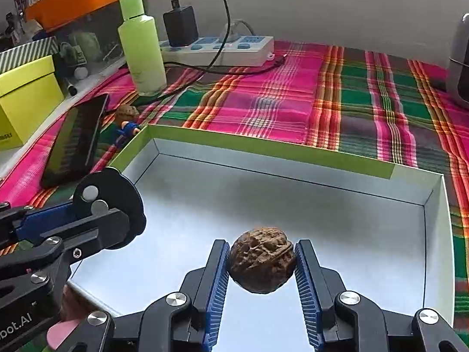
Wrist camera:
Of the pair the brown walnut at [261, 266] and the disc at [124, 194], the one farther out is the disc.
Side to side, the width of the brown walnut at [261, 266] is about 3.0 centimetres.
